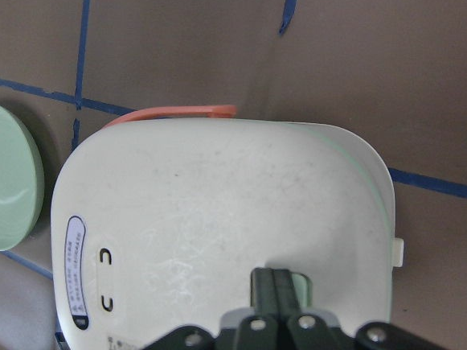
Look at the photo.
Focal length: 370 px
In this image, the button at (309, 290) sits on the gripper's right.
